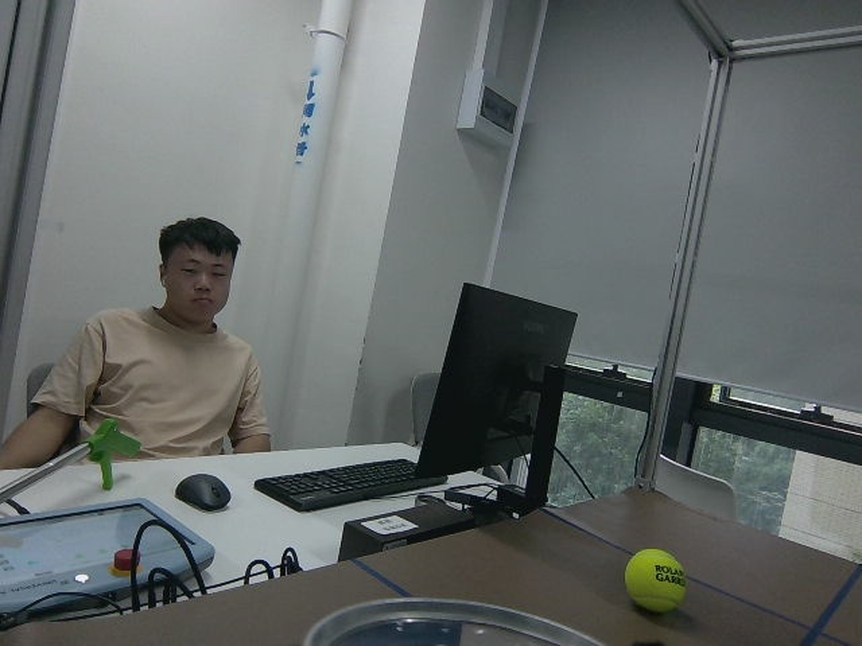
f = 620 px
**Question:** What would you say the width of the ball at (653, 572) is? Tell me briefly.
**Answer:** The true width of the ball at (653, 572) is 66 mm.

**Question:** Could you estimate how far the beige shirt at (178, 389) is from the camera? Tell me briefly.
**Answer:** The distance between the lens and the beige shirt at (178, 389) is 1581 mm.

